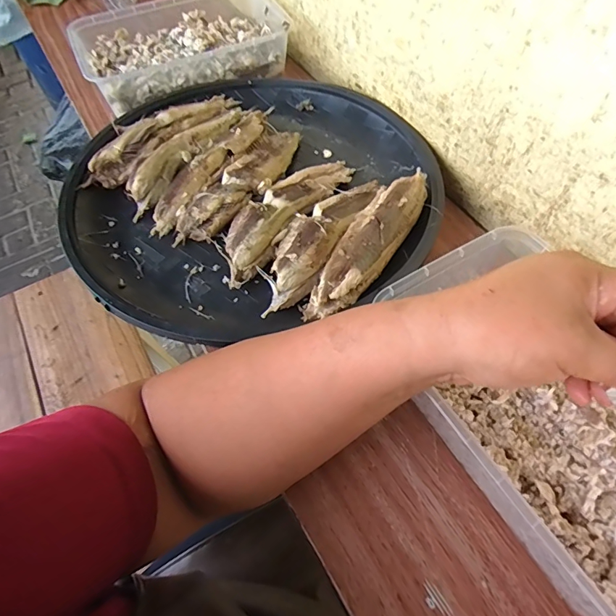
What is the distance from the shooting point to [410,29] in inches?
16.54

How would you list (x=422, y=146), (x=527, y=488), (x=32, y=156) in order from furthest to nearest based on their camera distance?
(x=32, y=156) > (x=422, y=146) > (x=527, y=488)

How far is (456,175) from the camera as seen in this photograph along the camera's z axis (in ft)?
1.503

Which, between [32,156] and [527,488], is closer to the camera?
[527,488]

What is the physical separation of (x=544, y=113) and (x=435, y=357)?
0.811ft

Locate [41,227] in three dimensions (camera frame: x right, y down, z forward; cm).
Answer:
(-90.6, -27.2, 145.9)

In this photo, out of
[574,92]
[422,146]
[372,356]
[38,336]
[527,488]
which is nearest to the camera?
[372,356]

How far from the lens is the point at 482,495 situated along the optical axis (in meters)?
0.318

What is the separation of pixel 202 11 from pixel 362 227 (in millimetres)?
438

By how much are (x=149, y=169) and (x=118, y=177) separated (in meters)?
0.042

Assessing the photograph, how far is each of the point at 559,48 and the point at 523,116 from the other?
0.187ft

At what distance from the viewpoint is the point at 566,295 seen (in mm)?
209

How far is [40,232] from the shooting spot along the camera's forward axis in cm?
145.2

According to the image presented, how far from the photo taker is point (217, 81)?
53.9 cm

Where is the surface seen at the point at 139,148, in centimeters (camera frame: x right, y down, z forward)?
(-17.5, -16.5, 44.6)

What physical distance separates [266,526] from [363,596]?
8.96 inches

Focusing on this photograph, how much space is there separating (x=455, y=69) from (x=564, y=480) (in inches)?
13.93

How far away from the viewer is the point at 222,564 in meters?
0.452

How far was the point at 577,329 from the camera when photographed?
20.4cm

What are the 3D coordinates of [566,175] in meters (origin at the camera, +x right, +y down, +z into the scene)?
(0.211, -0.108, 0.350)

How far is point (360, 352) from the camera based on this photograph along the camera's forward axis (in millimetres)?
237

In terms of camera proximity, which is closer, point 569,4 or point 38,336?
point 569,4

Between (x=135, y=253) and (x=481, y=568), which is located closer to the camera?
(x=481, y=568)
